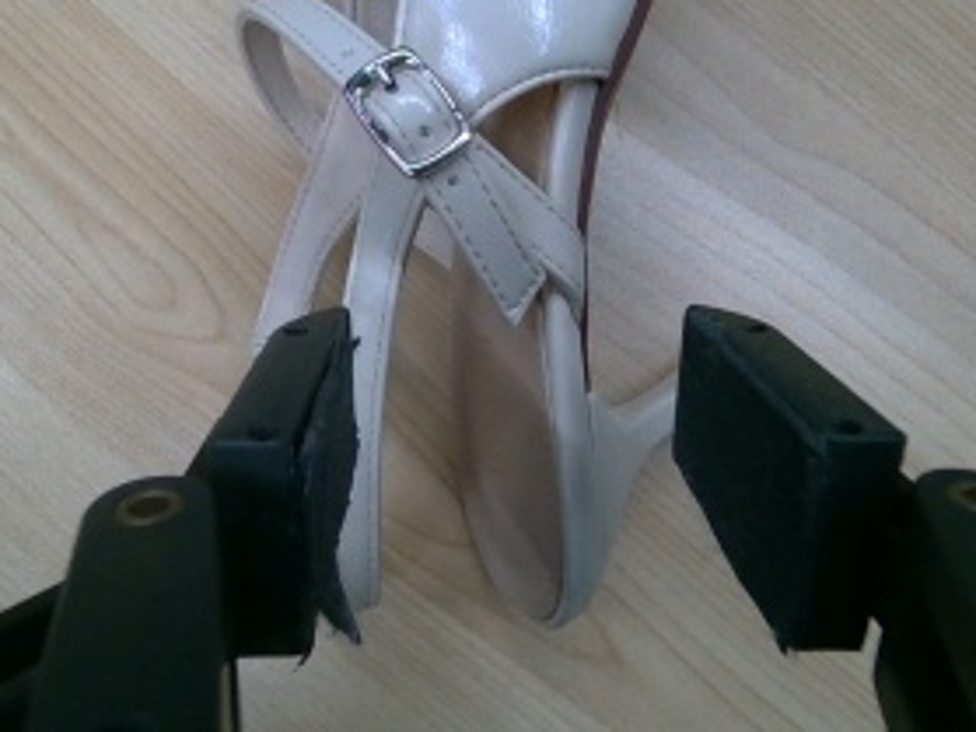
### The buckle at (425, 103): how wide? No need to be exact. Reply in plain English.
A grasp on the buckle at (425, 103) requires a jaw opening of about 1cm.

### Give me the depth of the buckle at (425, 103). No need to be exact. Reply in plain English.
From the viewpoint of this photo, the buckle at (425, 103) is 11cm away.

